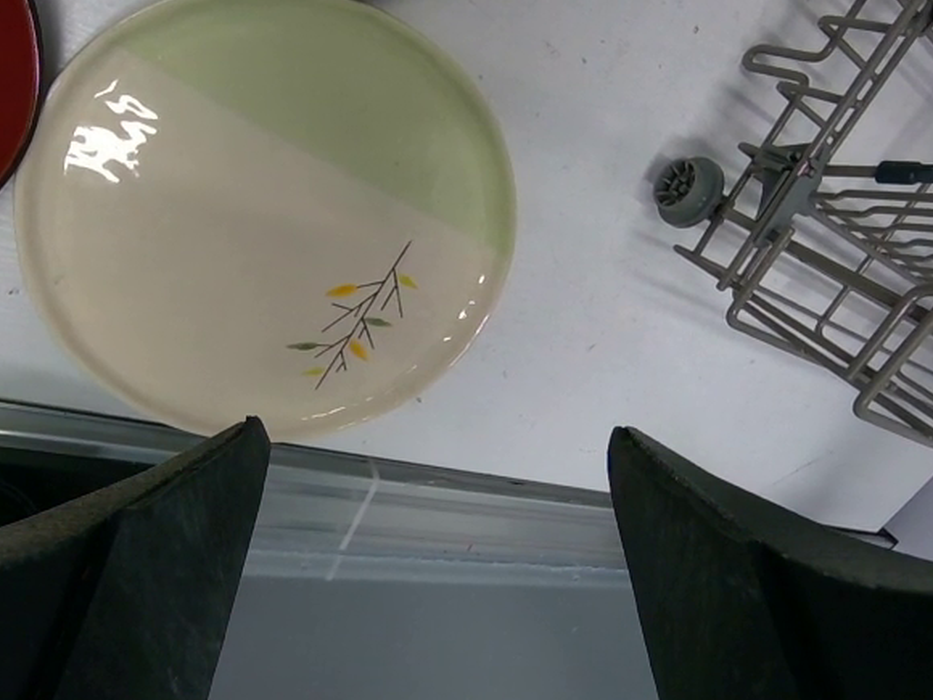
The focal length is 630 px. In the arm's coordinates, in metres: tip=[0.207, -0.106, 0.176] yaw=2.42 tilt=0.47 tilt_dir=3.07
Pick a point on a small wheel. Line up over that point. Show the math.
Small wheel: pixel (690, 184)
Going straight down, the gripper lands at: (311, 205)
Gap right in the image ≈ 0.179 m
Gap up in the image ≈ -0.002 m
Image right, in the arm's axes = (cos(yaw), sin(yaw)) = (cos(2.42), sin(2.42)) = (-0.751, 0.661)
Image up, in the arm's axes = (-sin(yaw), cos(yaw)) = (-0.661, -0.751)
Move = gap right × image right + gap up × image up = 0.179 × (-0.751, 0.661) + (-0.002) × (-0.661, -0.751) = (-0.133, 0.120) m
Target = tip + move = (0.207, -0.106) + (-0.133, 0.120) = (0.074, 0.014) m
Distance to move = √((-0.133)² + 0.120²) = 0.179 m
Lined up before the move (within 0.02 m)? 0.179 ≥ 0.02, so no
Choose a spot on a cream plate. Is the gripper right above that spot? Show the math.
Cream plate: pixel (264, 187)
Going straight down, the gripper lands at: (311, 205)
Gap right in the image ≈ -0.017 m
Gap up in the image ≈ 0.010 m
Image right, in the arm's axes = (cos(yaw), sin(yaw)) = (cos(2.42), sin(2.42)) = (-0.751, 0.661)
Image up, in the arm's axes = (-sin(yaw), cos(yaw)) = (-0.661, -0.751)
Move = gap right × image right + gap up × image up = -0.017 × (-0.751, 0.661) + 0.010 × (-0.661, -0.751) = (0.006, -0.019) m
Target = tip + move = (0.207, -0.106) + (0.006, -0.019) = (0.213, -0.125) m
Distance to move = √(0.006² + (-0.019)²) = 0.01992 m
Lined up (within 0.02 m)? 0.01992 < 0.02, so yes
